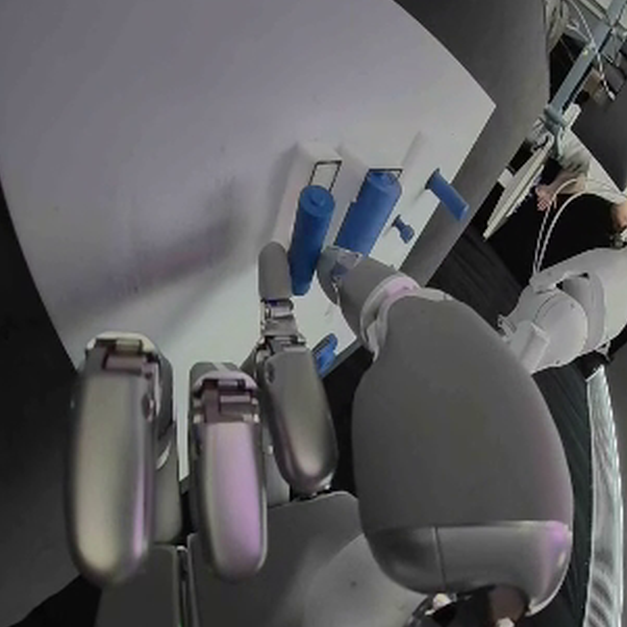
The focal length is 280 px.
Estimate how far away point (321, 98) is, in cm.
10.9
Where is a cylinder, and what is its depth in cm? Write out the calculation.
Location: (378, 198)
Endpoints: (352, 202), (385, 220)
Apparent size = √((385 - 352)² + (220 - 202)²) = 38 px
Real size ≈ 2.1 cm
Distance = focal length × real size / apparent size = 280 × 2.1 / 38 = 15.5 cm
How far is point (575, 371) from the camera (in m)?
2.084
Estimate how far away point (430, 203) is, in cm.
30.2
